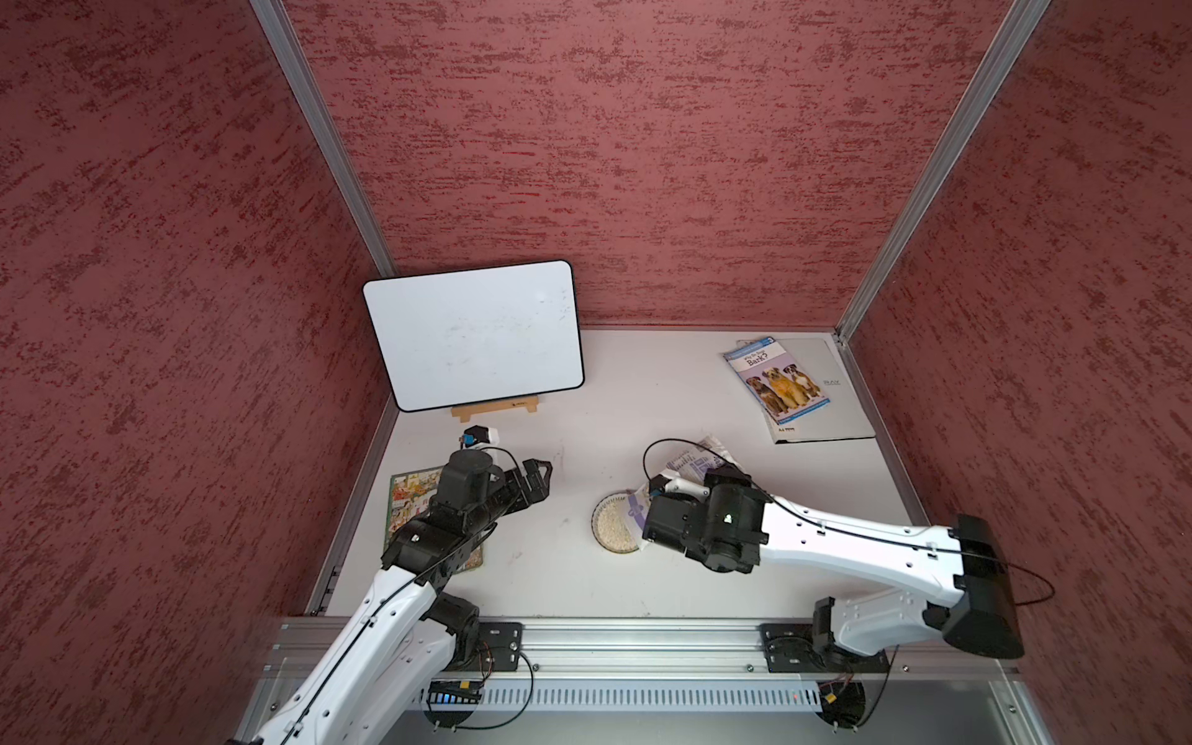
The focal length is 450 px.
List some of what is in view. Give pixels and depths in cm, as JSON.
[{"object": "white board black frame", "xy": [451, 338], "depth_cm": 94.6}, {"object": "wooden board stand", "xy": [464, 412], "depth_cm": 99.8}, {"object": "dog book blue cover", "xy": [788, 393], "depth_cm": 107.0}, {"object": "aluminium front rail", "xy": [565, 677], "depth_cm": 103.5}]
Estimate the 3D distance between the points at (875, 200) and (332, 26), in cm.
108.6
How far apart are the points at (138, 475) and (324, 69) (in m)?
0.71
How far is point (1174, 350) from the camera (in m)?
0.54
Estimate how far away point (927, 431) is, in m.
0.95
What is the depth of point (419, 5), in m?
0.72
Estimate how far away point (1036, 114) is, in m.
0.72
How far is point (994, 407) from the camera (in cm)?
79.0
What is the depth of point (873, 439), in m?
1.02
